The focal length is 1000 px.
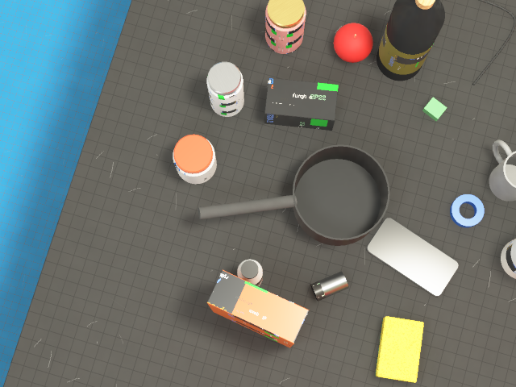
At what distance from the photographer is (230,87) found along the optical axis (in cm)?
172.8

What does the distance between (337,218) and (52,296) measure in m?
0.538

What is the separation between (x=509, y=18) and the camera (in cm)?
190.9

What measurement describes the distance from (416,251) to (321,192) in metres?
0.203

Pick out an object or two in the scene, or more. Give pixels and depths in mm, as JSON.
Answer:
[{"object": "pot", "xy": [327, 196], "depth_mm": 1842}, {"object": "block", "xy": [434, 109], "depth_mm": 1857}]

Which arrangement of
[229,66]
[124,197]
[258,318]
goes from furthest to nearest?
1. [124,197]
2. [229,66]
3. [258,318]

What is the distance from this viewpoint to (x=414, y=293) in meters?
1.813

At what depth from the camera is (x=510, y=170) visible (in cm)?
185.0

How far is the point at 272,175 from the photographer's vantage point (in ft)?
6.083

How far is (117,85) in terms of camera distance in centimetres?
188.7

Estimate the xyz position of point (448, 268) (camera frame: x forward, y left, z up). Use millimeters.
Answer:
(1813, -345, -136)

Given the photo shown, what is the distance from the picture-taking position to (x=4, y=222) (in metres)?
2.506

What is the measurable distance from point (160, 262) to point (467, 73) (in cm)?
67.5

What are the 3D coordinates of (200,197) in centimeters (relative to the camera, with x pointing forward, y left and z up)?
(184.7, 10.6, -0.8)

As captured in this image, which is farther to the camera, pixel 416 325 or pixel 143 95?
pixel 143 95

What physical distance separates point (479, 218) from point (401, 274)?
17.5 cm

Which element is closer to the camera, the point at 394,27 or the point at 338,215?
the point at 394,27

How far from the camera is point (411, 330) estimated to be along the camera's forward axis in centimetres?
176.4
